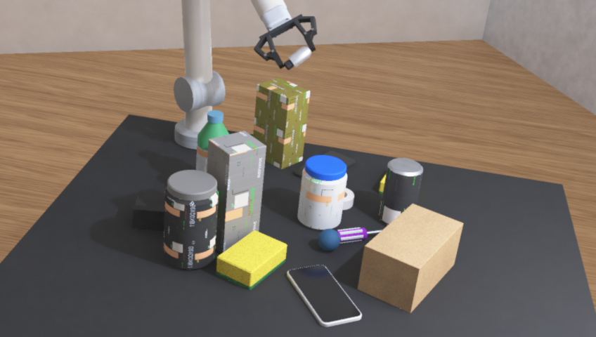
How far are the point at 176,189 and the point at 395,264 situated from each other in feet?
1.207

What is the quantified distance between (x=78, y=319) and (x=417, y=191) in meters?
0.650

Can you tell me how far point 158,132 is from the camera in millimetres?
1812

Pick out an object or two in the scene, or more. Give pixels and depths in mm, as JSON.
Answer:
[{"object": "jar", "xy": [322, 192], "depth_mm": 1478}, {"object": "box", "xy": [237, 185], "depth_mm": 1369}, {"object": "ball", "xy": [329, 239], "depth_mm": 1441}, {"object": "phone", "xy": [324, 295], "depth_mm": 1334}]

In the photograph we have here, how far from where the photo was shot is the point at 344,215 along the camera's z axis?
1.579 metres

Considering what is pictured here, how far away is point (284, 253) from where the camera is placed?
4.618ft

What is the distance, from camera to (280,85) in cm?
169.4

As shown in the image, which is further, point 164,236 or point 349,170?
point 349,170

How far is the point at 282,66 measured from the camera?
1470mm

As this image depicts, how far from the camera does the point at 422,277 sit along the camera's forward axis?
4.330 feet

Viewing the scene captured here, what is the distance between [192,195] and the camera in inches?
51.29

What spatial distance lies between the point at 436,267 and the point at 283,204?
13.91 inches

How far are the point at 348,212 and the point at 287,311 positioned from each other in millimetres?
341

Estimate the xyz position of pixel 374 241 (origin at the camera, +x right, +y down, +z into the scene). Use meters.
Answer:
(0.124, 0.119, 1.345)

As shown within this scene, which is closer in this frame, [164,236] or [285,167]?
[164,236]

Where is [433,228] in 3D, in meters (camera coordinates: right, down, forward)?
(0.230, 0.102, 1.398)

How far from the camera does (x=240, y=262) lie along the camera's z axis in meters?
1.343

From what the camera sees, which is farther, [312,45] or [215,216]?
[312,45]
